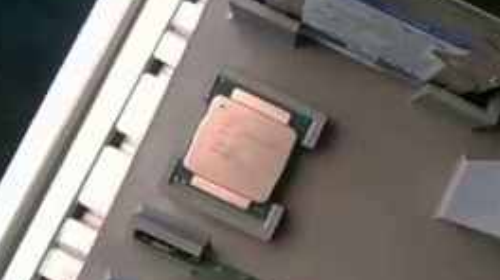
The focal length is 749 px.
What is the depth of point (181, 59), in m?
0.356
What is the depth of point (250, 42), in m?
0.355
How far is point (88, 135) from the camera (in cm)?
36.4
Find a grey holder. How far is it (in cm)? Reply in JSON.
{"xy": [387, 233], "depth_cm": 35.4}
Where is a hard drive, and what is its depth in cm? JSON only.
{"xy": [423, 14], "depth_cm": 23.0}
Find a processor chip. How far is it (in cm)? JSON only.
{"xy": [239, 151], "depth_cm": 34.0}
